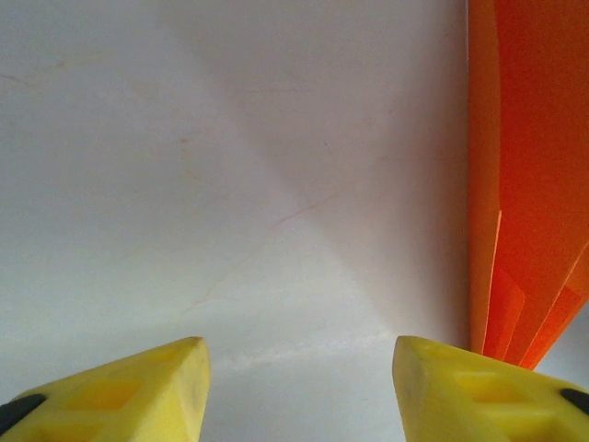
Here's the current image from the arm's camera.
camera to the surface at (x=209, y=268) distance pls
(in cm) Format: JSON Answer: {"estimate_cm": 13.4}
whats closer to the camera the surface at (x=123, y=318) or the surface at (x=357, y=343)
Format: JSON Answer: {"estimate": "surface at (x=123, y=318)"}
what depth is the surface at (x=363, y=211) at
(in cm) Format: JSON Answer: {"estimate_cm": 15.0}
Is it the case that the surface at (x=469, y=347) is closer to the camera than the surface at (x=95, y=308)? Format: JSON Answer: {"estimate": false}
